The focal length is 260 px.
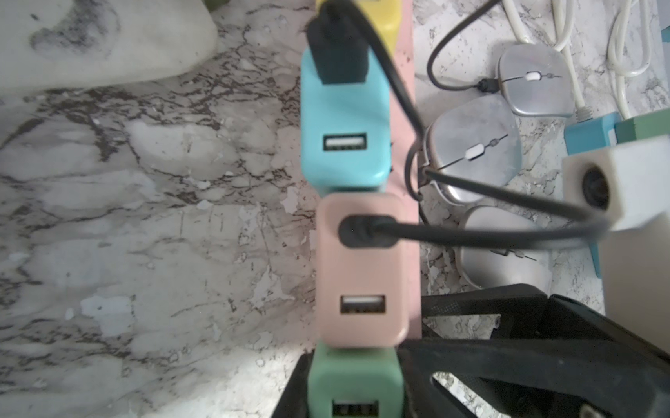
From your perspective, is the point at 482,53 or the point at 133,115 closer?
the point at 133,115

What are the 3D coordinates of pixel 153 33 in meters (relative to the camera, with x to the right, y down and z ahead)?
(-0.069, -0.063, 0.106)

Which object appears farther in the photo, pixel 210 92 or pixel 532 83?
pixel 532 83

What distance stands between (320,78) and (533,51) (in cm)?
24.9

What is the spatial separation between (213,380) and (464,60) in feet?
0.827

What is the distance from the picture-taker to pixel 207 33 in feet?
0.373

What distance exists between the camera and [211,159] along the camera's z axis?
12.3 centimetres

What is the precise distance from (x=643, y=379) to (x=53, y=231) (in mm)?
201

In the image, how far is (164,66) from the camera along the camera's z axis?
0.109 meters

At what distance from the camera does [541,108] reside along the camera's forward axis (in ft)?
0.707

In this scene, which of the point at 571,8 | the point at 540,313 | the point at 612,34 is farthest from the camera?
the point at 612,34

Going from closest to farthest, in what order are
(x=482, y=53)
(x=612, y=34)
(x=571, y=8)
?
1. (x=482, y=53)
2. (x=571, y=8)
3. (x=612, y=34)

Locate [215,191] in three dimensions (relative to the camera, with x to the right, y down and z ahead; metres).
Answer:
(-0.054, -0.007, 0.123)

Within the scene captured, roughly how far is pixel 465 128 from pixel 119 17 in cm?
18.5

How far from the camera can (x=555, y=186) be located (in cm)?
24.9

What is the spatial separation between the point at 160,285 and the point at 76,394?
0.041 meters

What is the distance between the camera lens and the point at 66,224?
0.101 m

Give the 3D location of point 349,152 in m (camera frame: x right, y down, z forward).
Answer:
(0.004, -0.014, 0.069)

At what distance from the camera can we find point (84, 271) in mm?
102

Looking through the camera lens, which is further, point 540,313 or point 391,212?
point 540,313

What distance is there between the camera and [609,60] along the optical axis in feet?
1.062

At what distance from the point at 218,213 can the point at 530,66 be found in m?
0.265

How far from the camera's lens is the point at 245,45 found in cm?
13.3
